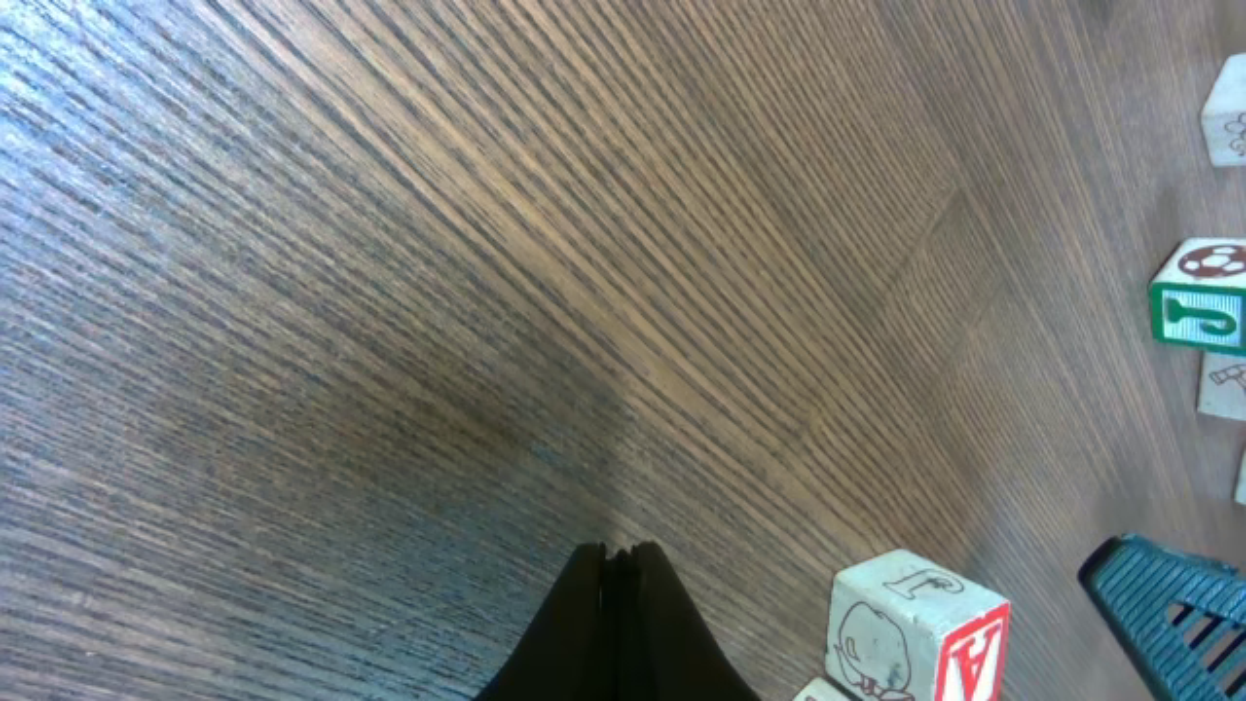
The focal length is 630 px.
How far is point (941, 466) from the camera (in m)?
0.181
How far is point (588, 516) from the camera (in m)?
0.119
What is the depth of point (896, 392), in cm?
16.3
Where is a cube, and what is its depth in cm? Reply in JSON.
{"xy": [919, 622], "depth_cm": 14.4}
